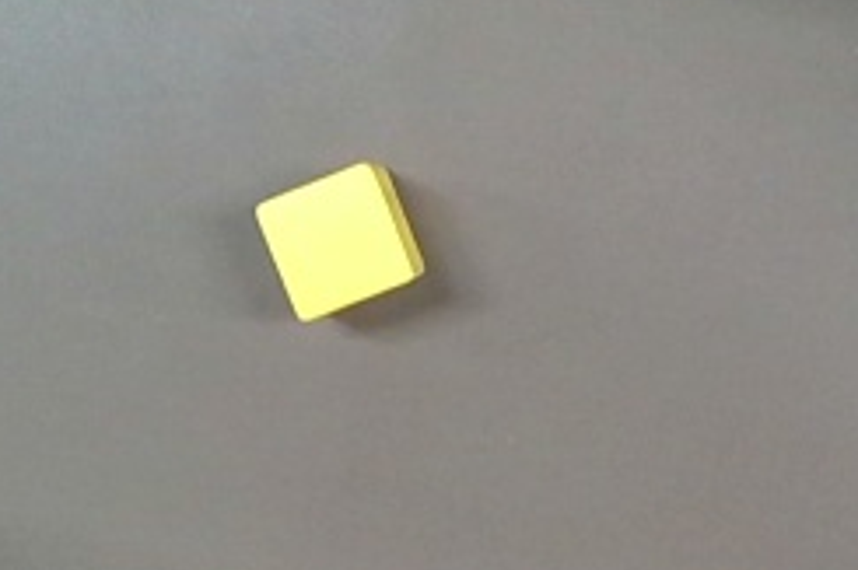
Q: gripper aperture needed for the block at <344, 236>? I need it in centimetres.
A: 5.9
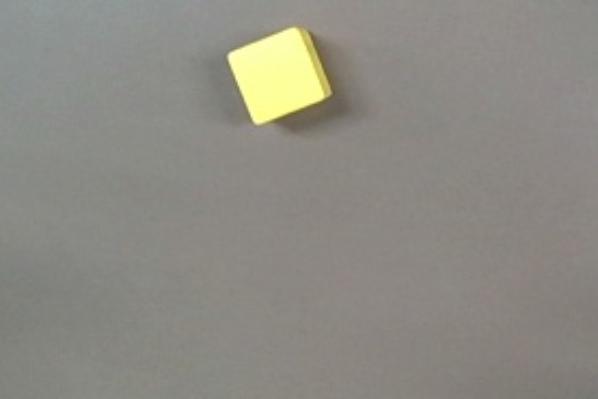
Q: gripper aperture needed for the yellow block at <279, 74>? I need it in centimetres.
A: 5.8
